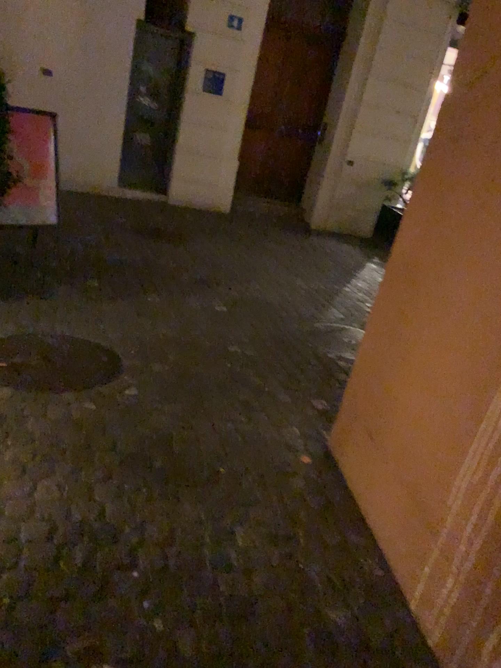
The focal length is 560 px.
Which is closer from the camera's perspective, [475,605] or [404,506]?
[475,605]

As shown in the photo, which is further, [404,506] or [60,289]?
[60,289]

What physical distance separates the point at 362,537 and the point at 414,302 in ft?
2.91

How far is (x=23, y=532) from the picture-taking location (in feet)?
5.70

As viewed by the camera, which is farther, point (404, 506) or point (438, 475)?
point (404, 506)

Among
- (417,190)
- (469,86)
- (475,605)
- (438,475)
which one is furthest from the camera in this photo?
(417,190)

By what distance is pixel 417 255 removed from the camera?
2018mm

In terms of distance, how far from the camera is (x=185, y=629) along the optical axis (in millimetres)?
1553

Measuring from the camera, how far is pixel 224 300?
14.3 ft

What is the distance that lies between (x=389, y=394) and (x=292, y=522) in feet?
1.96

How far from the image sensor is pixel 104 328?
11.0 feet

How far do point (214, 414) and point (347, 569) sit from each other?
100 cm

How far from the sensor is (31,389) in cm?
253

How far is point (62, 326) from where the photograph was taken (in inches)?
129

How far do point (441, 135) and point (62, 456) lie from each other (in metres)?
1.83

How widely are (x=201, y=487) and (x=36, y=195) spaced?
286 centimetres

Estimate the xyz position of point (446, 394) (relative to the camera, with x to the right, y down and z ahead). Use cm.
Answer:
(62, 21, 174)

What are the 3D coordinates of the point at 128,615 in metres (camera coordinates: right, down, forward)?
(-0.34, 0.81, 1.55)

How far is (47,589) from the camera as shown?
1571 millimetres

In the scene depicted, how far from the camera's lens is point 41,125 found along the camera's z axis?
3.46 m

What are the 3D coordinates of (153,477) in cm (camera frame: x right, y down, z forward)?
(-36, 57, 211)

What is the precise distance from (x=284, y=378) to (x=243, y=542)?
4.57 ft

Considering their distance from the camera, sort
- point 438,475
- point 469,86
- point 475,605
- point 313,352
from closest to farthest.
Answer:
point 475,605 < point 438,475 < point 469,86 < point 313,352
